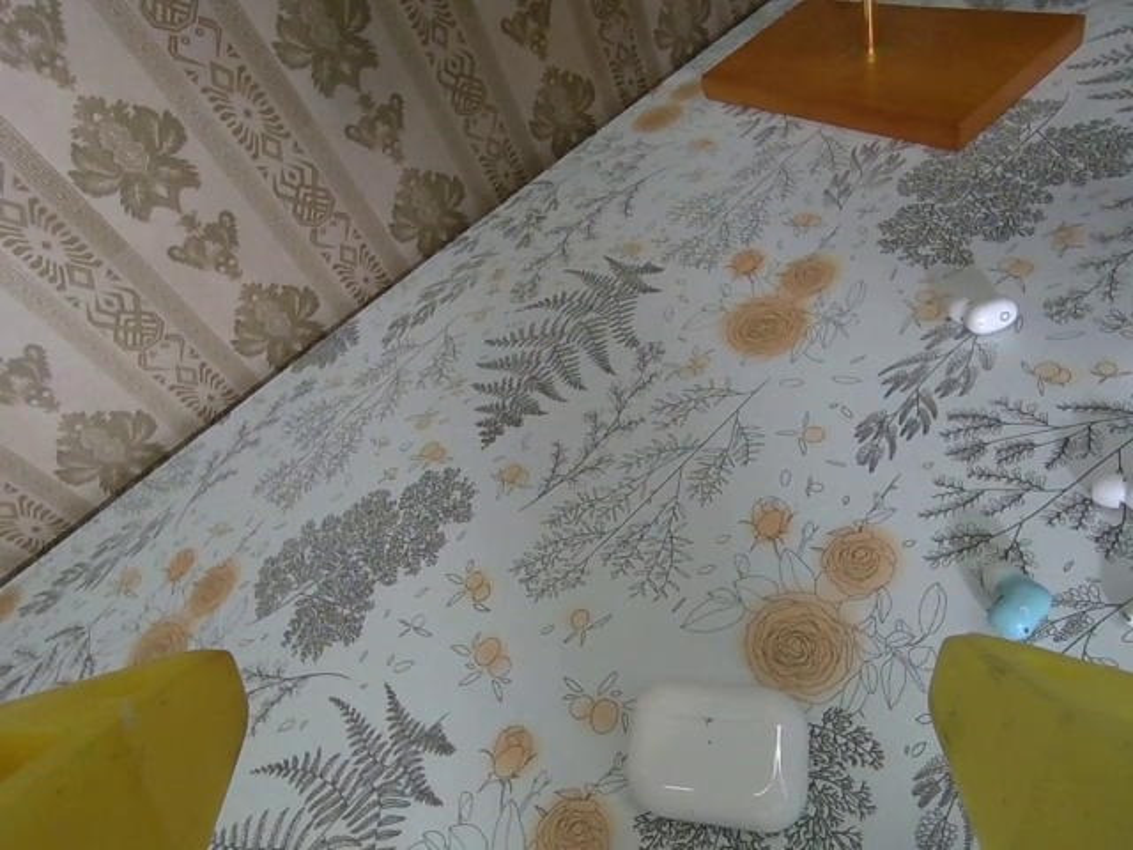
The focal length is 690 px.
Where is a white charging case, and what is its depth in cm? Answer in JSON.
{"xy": [716, 757], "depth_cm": 22.2}
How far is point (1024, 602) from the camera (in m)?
0.224
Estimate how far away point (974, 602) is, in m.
0.244
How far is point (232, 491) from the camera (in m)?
0.433
